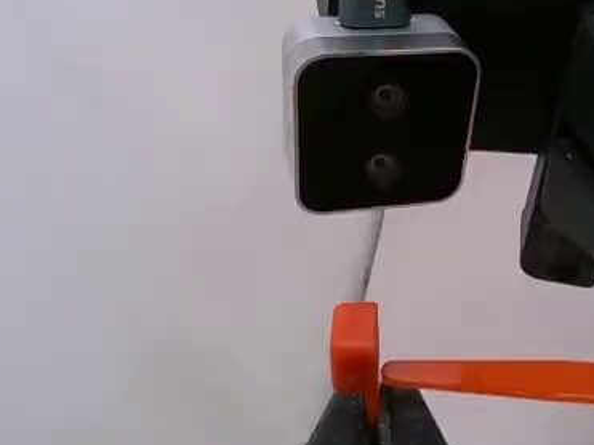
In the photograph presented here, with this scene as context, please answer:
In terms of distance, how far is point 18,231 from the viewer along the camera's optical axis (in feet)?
1.433

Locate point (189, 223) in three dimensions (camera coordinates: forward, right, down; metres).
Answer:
(0.578, -0.095, 0.000)

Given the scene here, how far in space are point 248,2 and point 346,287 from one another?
1.298 feet

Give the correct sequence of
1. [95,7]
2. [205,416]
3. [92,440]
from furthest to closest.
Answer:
[95,7] → [205,416] → [92,440]

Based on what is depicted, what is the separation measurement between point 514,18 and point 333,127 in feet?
0.172

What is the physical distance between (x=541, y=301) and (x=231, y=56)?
44.3 cm

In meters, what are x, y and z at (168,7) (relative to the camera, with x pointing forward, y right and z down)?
(0.674, -0.136, -0.231)

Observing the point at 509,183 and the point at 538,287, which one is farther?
the point at 509,183

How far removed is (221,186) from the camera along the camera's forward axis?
63.8 centimetres

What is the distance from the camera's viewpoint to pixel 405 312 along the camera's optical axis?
709 millimetres

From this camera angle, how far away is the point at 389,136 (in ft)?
0.472

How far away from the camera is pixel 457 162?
0.150 metres

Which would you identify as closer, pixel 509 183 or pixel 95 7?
pixel 95 7

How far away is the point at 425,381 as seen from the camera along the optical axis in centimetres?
8.4

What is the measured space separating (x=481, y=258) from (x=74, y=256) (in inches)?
17.57

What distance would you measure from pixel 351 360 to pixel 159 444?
16.85 inches

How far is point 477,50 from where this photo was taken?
149 millimetres

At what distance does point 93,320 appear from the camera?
0.459 metres

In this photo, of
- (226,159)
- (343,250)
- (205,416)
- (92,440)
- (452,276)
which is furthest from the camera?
(343,250)

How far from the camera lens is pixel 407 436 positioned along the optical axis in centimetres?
7.2

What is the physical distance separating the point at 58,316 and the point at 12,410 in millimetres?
68

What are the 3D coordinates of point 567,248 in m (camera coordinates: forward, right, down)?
(0.153, 0.069, 0.007)

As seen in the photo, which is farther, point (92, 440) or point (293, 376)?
point (293, 376)
